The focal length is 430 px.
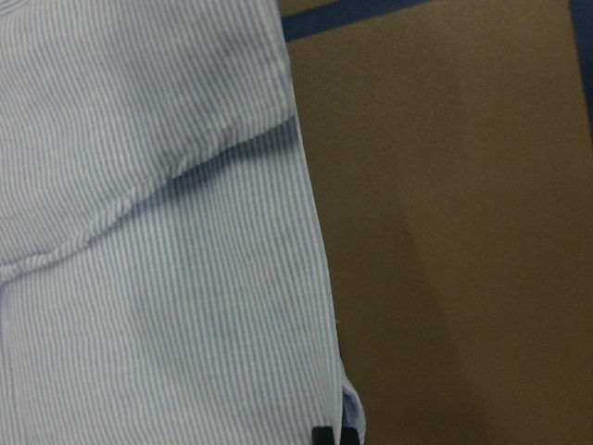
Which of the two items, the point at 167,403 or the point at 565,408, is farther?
the point at 167,403

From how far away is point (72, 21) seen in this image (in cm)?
18.1

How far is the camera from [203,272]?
7.07 inches

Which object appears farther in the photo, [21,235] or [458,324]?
[21,235]

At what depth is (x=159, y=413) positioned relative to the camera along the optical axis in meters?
0.18

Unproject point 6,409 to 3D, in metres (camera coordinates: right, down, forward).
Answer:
(-0.134, 0.087, 0.196)

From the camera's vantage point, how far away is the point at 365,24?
0.540 feet

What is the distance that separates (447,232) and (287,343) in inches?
3.02

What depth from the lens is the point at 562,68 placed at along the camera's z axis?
149mm

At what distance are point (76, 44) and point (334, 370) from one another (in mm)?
173

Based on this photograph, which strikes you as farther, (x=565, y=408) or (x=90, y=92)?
(x=90, y=92)

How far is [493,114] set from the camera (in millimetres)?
155

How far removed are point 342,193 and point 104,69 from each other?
0.11m

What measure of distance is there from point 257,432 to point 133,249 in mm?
92

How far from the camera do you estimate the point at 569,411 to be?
6.10 inches

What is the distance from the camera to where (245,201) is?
6.90 inches

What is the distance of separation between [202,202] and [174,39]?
2.61 inches

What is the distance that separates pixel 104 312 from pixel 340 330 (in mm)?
103

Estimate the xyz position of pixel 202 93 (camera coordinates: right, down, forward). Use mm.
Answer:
(-38, -51, 172)

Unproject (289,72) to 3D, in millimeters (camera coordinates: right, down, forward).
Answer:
(-3, -58, 168)

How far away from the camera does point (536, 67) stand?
0.15 m
